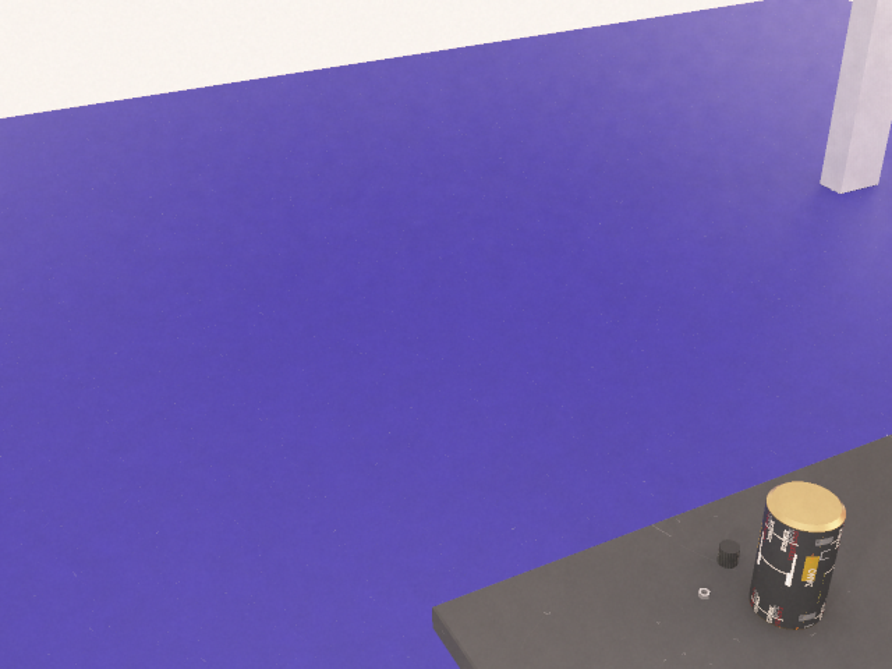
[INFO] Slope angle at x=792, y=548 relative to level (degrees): 90
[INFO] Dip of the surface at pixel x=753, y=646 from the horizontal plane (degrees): 0
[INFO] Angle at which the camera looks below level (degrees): 31
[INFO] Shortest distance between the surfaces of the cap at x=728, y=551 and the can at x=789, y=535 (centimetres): 2.9
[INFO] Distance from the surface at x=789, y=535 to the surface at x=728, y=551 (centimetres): 12.1
